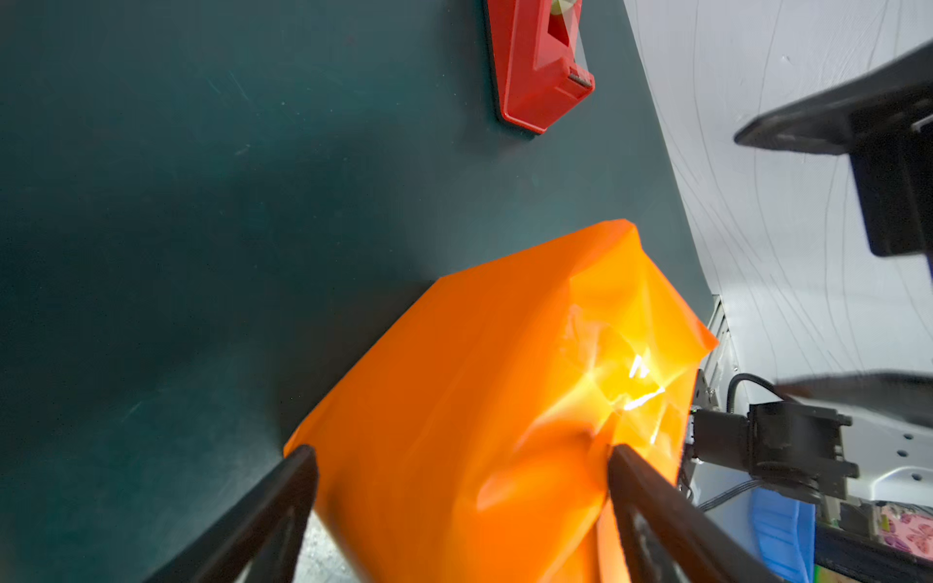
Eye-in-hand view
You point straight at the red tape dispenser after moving 0.065m right and 0.105m up.
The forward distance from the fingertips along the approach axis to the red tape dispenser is 0.231m.
